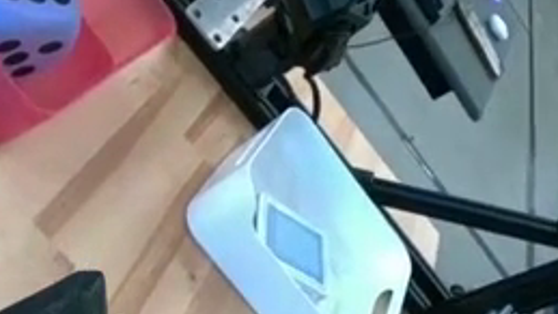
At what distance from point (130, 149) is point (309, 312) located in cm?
19.5

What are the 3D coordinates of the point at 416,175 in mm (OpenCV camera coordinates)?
(579, 79, 2932)

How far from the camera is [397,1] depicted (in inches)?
41.54

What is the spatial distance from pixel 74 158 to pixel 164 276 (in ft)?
0.365

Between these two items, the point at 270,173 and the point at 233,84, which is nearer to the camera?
the point at 270,173

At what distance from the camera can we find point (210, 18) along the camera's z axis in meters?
0.697

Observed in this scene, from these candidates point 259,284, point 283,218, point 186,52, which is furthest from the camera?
point 186,52

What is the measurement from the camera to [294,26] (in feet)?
2.129

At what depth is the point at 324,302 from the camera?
0.617 metres

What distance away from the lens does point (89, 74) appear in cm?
55.6

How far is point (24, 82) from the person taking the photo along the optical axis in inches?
19.39

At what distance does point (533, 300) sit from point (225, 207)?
372 millimetres

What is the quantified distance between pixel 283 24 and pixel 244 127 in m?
0.108

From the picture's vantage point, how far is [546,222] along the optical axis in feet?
2.253

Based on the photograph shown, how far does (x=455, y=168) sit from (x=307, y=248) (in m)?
2.723

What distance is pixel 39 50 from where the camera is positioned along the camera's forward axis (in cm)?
46.3

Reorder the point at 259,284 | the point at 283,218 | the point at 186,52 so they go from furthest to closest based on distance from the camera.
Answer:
the point at 186,52
the point at 283,218
the point at 259,284

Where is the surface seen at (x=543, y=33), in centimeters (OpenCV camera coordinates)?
(201.8, -94.1, 531.1)

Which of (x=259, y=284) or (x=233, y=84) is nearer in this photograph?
(x=259, y=284)

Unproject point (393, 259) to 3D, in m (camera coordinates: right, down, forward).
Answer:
(0.108, 0.097, 0.660)

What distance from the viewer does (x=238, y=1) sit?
747 millimetres

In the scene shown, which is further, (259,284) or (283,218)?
(283,218)

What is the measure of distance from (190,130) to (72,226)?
0.174 m
